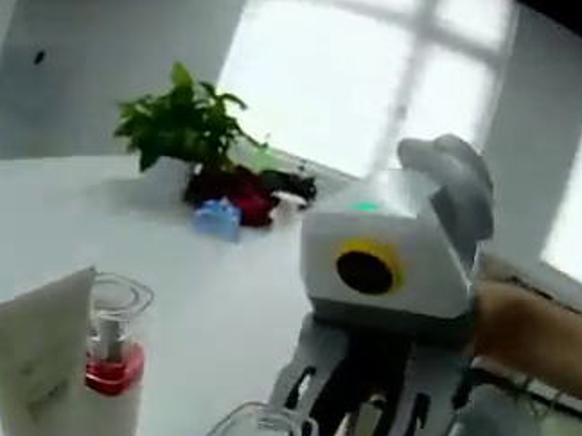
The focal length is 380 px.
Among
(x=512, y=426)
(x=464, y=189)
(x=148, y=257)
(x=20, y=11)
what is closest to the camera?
(x=464, y=189)

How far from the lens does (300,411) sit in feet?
0.494

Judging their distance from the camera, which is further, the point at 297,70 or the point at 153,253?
the point at 297,70

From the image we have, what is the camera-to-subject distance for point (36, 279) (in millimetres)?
427

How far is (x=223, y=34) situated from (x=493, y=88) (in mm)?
1721

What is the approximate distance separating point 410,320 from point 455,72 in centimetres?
240.5

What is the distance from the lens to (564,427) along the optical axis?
174.9cm

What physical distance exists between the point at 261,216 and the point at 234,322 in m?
0.531

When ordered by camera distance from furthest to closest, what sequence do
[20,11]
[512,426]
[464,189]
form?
[20,11] > [512,426] > [464,189]

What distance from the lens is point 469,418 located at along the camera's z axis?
229mm

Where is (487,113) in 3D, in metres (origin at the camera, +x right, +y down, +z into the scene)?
(1.229, -0.691, 2.108)

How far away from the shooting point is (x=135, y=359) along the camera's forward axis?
0.582ft

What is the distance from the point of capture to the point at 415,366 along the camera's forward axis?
0.490 ft

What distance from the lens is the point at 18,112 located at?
94.53 inches

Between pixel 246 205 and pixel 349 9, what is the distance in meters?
1.839

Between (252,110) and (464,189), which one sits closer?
(464,189)

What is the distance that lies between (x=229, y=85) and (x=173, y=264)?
76.25 inches

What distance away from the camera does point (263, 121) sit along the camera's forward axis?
2.319 meters

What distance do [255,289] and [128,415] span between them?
466mm

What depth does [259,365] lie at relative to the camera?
0.425 metres

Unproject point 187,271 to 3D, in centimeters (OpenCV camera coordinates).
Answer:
(-17.1, 8.8, 61.4)

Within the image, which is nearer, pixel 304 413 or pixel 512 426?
pixel 304 413

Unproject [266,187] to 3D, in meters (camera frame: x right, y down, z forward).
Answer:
(-0.078, -0.102, 1.262)
